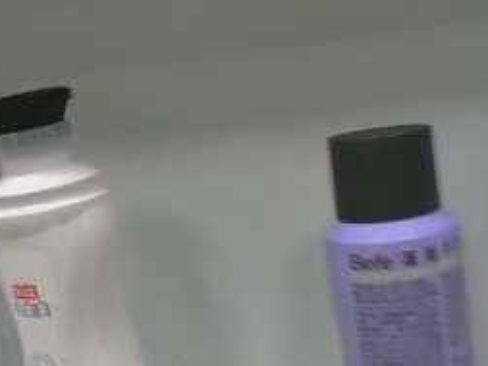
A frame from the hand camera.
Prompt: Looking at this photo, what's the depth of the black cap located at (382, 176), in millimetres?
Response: 233 millimetres

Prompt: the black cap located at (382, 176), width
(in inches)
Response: 1.2 inches

